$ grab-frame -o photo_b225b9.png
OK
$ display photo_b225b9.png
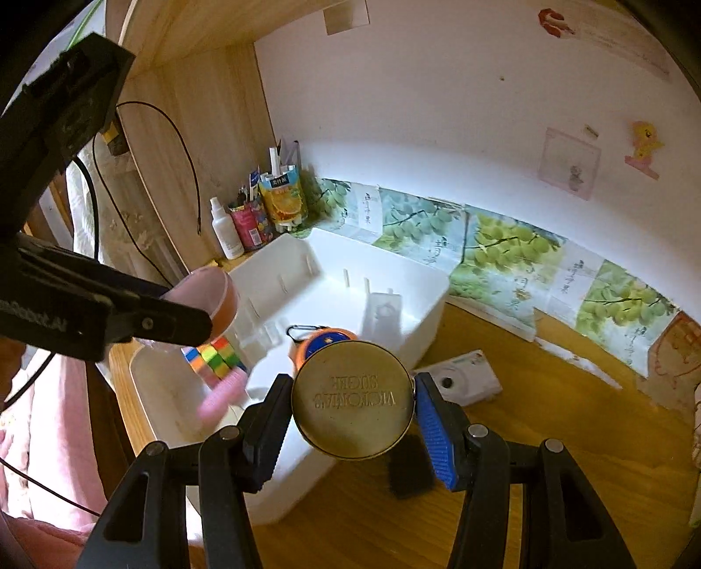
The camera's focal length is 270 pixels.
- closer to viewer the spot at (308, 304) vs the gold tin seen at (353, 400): the gold tin seen at (353, 400)
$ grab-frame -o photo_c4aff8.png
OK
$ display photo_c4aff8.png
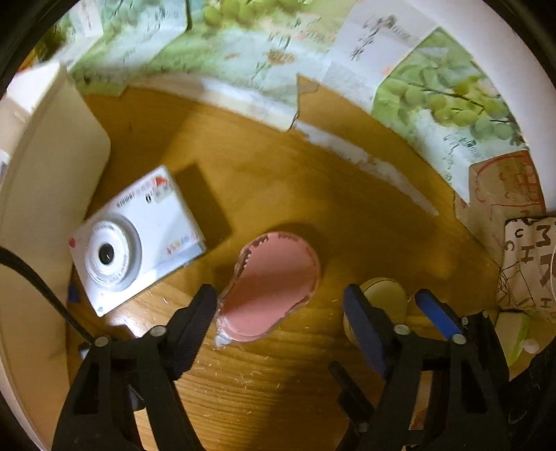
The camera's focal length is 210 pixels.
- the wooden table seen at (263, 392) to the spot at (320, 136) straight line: 7.6in
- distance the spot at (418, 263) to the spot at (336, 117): 5.6in
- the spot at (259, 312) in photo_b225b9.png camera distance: 15.0in
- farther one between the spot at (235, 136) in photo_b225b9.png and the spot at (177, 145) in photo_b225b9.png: the spot at (235, 136) in photo_b225b9.png
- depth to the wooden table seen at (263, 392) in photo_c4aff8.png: 4.8in
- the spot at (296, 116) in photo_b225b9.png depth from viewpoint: 16.6in
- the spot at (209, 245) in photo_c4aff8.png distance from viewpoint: 4.9in
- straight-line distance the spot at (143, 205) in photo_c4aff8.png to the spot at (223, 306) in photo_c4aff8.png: 2.8in
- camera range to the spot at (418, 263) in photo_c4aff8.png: 6.1in
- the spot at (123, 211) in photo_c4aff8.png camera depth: 3.8in
